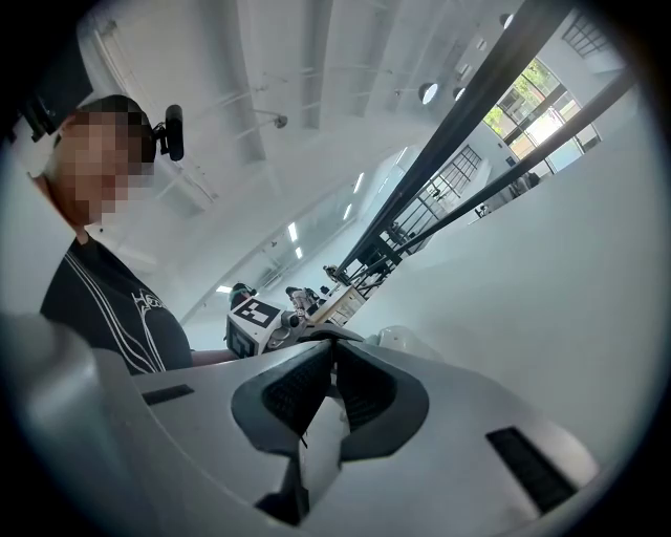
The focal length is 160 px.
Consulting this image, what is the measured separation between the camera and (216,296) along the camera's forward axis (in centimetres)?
450.2

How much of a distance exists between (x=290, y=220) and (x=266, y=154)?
1468 mm

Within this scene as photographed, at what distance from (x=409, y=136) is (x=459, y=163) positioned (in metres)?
1.998

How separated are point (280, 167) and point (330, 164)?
0.967 meters

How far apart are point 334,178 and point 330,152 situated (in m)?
0.700

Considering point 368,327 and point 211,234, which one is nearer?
point 368,327

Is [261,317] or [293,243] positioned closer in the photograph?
[261,317]

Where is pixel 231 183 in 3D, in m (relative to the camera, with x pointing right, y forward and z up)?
(-1.897, 2.362, 1.517)

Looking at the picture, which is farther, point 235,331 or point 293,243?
point 293,243

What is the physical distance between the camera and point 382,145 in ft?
10.301

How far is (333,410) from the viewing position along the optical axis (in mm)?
226

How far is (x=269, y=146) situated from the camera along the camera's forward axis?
7.845 ft

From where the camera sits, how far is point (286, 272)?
541.0 centimetres

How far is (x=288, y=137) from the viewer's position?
8.428 feet

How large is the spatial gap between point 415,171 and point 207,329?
5.478 metres

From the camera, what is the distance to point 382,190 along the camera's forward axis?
5.502 meters

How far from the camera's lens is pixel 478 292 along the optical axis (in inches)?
6.76

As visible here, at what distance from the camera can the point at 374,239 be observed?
944 mm

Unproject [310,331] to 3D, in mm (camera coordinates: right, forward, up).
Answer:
(-38, 227, -98)

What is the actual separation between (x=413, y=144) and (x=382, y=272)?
3629mm

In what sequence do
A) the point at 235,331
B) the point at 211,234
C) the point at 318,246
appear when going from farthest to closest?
the point at 318,246 > the point at 211,234 > the point at 235,331

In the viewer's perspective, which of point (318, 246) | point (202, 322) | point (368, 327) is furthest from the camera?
point (318, 246)

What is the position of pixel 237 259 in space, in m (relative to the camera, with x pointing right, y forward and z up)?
(-1.513, 2.202, 0.113)
